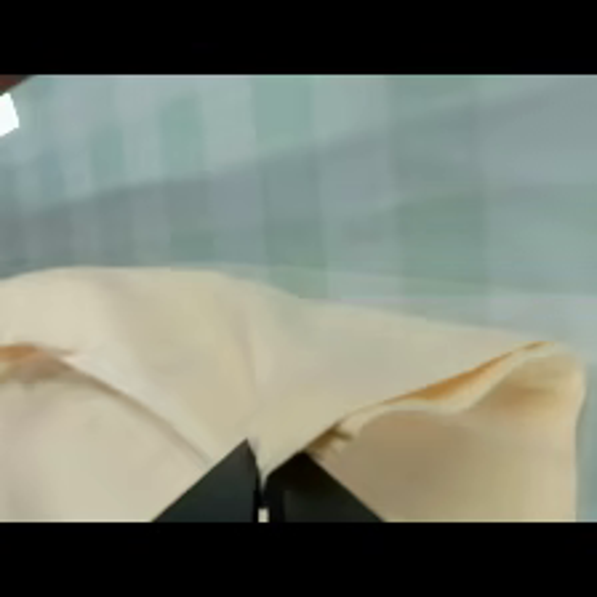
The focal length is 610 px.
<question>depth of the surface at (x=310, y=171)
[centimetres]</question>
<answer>28.6 cm</answer>
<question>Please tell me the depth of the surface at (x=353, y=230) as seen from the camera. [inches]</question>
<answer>10.7 in</answer>
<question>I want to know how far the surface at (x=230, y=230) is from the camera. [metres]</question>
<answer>0.328 m</answer>
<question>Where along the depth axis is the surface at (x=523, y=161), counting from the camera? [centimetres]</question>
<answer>21.9 cm</answer>
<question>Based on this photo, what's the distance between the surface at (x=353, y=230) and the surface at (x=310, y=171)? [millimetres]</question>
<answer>37 mm</answer>
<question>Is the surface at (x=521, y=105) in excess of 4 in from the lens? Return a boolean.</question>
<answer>True</answer>
